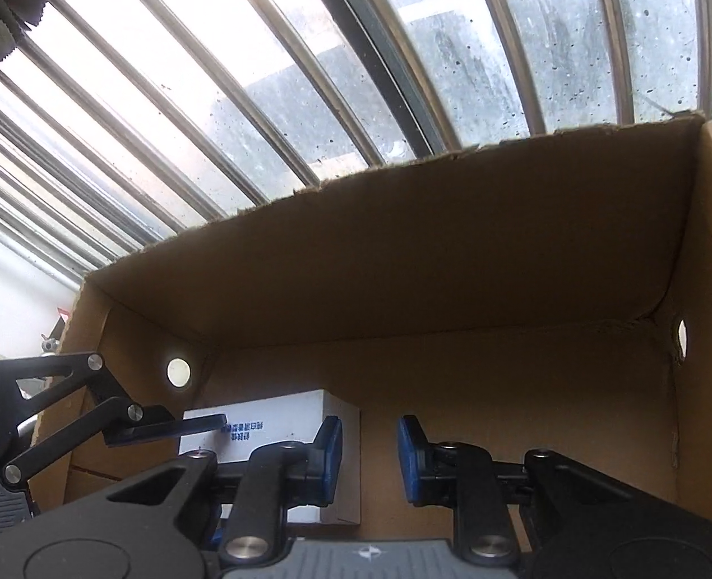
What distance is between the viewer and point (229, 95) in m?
0.529

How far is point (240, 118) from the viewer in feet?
1.868

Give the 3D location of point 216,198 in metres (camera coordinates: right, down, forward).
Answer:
(-0.256, -0.169, 0.727)

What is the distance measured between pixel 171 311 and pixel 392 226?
153mm

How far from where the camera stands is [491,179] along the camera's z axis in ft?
0.379

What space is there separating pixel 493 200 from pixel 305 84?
47.8cm

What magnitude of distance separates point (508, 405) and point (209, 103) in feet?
1.900

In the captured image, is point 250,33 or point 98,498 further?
point 250,33

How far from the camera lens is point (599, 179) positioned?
105 millimetres

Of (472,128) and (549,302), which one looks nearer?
(549,302)

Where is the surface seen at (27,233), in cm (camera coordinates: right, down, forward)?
(-103.1, -20.3, 100.4)

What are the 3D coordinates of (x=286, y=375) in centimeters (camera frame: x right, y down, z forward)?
(-4.1, 5.0, 24.0)

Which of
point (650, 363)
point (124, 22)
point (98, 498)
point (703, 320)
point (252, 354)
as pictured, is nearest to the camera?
point (98, 498)

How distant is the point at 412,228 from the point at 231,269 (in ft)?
0.284

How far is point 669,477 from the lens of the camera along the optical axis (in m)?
0.118

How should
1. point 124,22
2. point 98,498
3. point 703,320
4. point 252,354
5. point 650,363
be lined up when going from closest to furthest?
point 98,498, point 703,320, point 650,363, point 252,354, point 124,22

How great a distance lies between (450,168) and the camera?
11.5 centimetres

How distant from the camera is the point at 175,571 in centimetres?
4.6

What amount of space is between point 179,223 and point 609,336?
829mm

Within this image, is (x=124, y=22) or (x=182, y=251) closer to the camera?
(x=182, y=251)

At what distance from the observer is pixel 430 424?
0.185 metres

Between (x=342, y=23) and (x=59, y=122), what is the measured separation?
0.554m

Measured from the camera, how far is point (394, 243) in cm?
15.0
